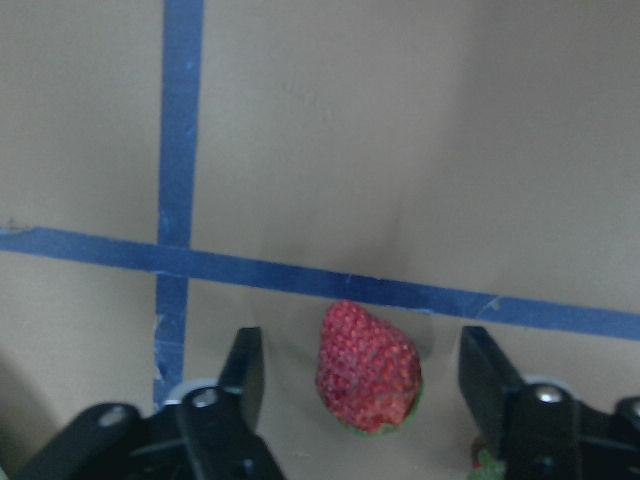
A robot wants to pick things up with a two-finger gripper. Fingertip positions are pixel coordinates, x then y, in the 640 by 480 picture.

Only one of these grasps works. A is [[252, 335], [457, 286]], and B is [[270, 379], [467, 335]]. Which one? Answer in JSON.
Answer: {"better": "B", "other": "slips"}

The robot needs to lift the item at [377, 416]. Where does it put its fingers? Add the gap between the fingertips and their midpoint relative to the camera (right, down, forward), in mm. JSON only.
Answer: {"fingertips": [[280, 359], [450, 343]], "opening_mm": 53, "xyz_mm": [12, 35, 145]}

